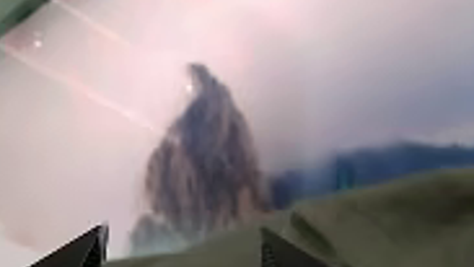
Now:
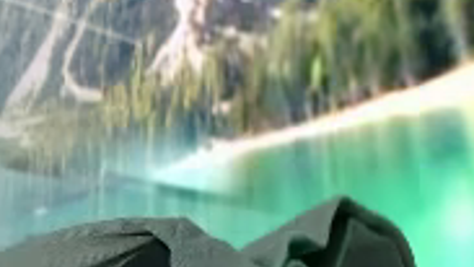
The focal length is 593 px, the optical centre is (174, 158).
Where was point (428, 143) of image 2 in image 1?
out of view
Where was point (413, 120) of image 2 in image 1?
out of view
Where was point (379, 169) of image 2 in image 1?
out of view
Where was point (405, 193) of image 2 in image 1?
out of view
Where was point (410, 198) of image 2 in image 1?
out of view
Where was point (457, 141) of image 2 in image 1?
out of view
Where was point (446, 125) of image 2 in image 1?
out of view
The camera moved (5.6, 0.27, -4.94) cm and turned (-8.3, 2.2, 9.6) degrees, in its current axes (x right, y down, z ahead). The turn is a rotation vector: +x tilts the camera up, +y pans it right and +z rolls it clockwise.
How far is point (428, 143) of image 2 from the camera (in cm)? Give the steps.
Same point in image 1: out of view, so can't triangulate
Depth ≈ 30.6 cm
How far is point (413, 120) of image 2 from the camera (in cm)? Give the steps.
Same point in image 1: out of view, so can't triangulate
Depth ≈ 31.5 cm
